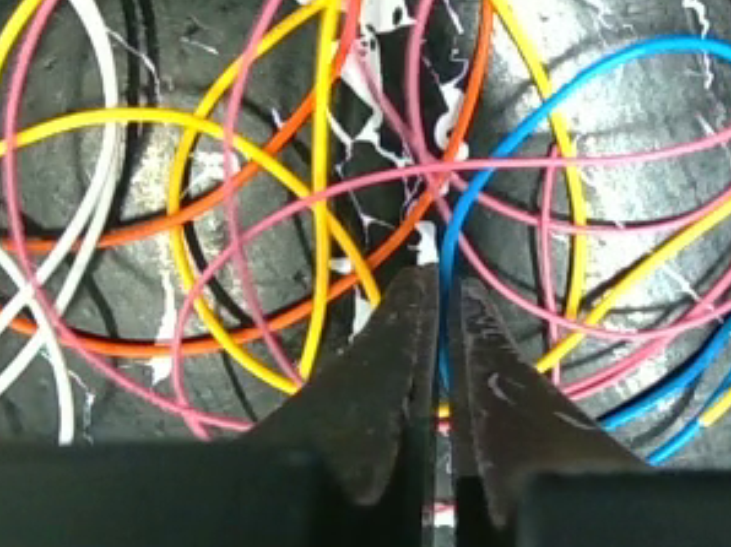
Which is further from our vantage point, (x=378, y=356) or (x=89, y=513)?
(x=378, y=356)

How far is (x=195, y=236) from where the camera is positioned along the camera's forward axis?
0.524 feet

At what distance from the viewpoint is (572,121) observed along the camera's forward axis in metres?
0.15

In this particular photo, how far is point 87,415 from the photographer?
0.17m

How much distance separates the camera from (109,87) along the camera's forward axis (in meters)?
0.14

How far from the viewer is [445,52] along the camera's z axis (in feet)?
0.49

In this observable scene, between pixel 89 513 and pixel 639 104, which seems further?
pixel 639 104

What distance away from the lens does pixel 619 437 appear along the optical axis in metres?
0.09

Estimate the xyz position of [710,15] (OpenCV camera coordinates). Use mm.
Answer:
(55, -41, 146)

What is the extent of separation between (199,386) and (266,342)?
1.5 cm

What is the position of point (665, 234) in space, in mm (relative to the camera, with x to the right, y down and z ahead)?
(50, -6, 156)

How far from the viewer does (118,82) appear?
153 millimetres

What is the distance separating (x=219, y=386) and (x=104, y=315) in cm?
2.2

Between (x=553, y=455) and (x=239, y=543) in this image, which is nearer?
(x=239, y=543)

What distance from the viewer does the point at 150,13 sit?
0.490ft

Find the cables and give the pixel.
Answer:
(447, 172)

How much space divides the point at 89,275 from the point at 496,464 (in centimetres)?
10.3
